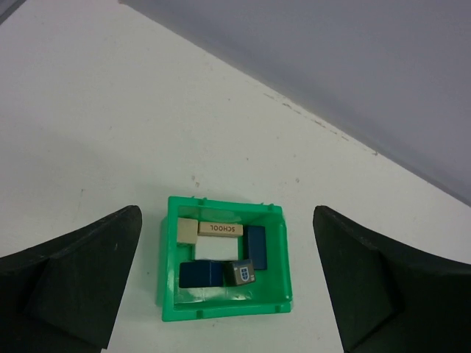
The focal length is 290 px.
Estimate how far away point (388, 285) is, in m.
0.077
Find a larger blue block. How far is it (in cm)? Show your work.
Pixel: (254, 233)
Edge pixels: (253, 226), (256, 269)
Size in pixels = √((256 - 253)² + (269 - 226)²) = 43 px
Actual size ≈ 5.8 cm
Depth = focal length · actual size / size in pixels = 290 · 5.8 / 43 = 39.1 cm
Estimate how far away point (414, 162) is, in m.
0.682
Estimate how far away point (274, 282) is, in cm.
38.2
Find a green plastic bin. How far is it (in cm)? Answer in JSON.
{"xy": [268, 296], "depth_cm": 38.4}
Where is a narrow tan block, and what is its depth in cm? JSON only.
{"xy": [208, 228], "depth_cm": 36.0}
